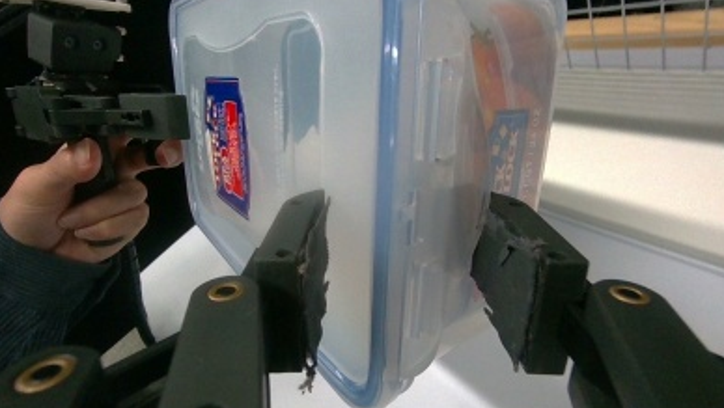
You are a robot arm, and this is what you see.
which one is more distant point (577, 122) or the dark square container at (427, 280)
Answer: Not in this picture.
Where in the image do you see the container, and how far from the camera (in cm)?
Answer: (340, 123), 9 centimetres
